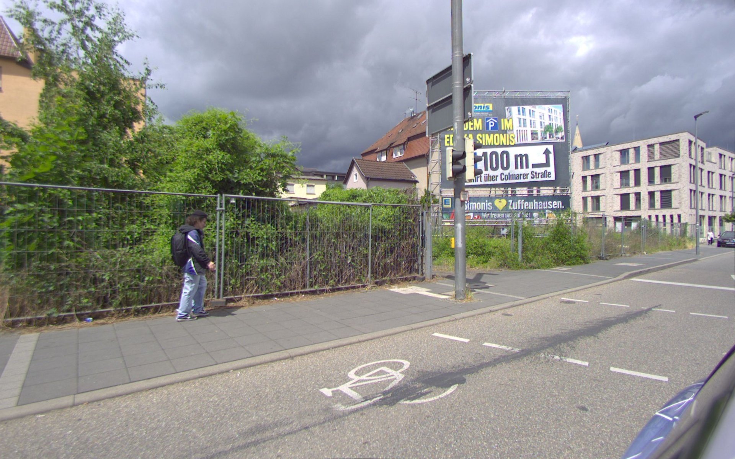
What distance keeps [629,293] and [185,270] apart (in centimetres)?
920

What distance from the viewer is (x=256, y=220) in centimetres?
821

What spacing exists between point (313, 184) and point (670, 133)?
50229 mm

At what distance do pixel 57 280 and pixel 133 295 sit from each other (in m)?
0.99

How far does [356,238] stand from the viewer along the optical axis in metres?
8.98

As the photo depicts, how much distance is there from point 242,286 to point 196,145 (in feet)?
9.23

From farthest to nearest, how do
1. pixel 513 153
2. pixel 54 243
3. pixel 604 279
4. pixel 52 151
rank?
pixel 513 153
pixel 604 279
pixel 52 151
pixel 54 243

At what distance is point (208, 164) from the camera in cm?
726

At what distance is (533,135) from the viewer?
678 inches

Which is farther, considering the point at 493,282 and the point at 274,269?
the point at 493,282

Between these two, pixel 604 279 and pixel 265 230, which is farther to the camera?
pixel 604 279

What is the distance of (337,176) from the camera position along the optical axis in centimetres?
7087

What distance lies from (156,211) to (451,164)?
6053mm

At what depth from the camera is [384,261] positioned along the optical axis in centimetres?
935

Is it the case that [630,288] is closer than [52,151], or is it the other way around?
[52,151]

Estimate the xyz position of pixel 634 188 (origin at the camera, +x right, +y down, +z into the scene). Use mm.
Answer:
(40611, -5230, 56801)

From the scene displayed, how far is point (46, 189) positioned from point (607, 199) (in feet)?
229

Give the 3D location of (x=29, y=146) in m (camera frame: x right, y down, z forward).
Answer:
(-5.33, -1.21, 6.09)

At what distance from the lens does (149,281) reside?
6225 mm

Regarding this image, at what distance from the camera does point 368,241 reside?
9.03m

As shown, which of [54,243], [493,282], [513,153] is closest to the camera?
[54,243]

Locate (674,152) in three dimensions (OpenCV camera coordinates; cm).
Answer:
(4325, -966, 5271)

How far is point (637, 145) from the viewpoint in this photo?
56563mm
